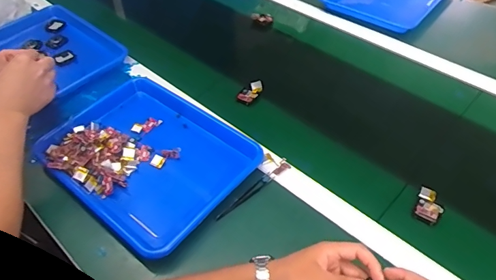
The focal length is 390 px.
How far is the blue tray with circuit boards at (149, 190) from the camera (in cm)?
67.3
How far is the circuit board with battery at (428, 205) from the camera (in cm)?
58.8
